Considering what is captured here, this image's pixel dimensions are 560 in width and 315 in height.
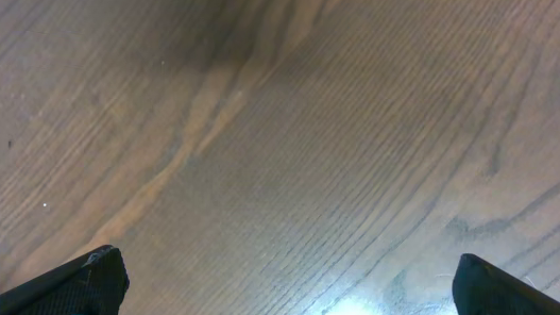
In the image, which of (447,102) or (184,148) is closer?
(447,102)

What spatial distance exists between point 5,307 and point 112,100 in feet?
0.853

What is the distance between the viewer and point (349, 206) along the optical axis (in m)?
0.271

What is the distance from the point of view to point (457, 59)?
0.858 ft

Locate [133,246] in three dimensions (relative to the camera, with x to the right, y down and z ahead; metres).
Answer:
(-0.123, 0.075, 0.292)

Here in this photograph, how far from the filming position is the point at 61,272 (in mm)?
78

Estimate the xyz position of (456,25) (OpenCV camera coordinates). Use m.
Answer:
(0.137, -0.102, 0.262)

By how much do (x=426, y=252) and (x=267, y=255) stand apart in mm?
124

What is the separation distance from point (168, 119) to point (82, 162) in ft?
0.280

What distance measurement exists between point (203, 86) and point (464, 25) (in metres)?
0.212

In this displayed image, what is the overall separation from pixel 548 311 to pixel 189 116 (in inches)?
10.36

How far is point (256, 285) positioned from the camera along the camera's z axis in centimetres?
28.0

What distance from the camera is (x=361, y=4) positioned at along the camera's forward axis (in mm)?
270

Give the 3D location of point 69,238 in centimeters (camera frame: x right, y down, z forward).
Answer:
(-18.1, 7.0, 29.9)

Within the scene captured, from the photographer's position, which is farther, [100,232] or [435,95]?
[100,232]

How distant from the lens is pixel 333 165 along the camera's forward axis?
27.3 cm

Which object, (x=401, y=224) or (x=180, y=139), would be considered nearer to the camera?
(x=401, y=224)

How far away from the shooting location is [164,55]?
28.9 cm

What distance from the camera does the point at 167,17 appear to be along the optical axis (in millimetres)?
289

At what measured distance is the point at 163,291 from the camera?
0.289 meters
